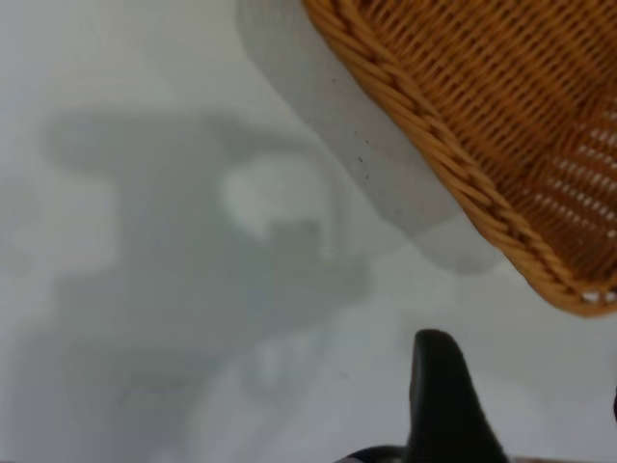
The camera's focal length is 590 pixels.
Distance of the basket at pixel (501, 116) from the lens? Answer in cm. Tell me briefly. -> About 31.5 centimeters.
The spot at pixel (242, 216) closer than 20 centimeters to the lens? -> no
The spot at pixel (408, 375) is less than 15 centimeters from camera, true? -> no
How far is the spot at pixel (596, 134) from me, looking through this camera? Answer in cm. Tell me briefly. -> Around 31.2 centimeters.
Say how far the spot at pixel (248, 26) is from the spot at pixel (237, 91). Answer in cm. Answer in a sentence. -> It comes to 3.1 centimeters.
